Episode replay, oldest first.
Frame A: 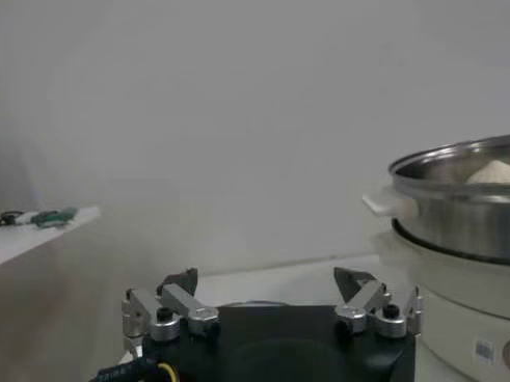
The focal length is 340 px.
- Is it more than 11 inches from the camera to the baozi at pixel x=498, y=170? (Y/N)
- Y
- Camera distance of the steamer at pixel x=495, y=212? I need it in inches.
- Its depth is about 11 inches.
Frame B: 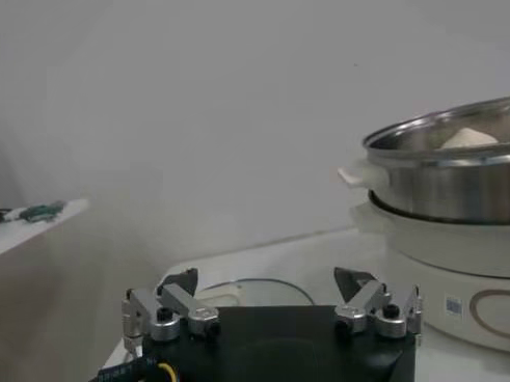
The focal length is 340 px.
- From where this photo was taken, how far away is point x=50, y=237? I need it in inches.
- Its depth is about 32 inches.
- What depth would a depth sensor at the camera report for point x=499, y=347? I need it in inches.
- Somewhere near 13 inches.
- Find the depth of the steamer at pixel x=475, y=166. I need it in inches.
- 11 inches, roughly.
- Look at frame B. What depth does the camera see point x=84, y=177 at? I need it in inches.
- Roughly 30 inches from the viewpoint.
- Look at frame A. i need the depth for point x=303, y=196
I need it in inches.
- Around 28 inches.
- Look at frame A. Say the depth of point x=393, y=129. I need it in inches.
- Around 26 inches.
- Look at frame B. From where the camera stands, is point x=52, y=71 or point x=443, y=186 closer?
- Looks like point x=443, y=186.
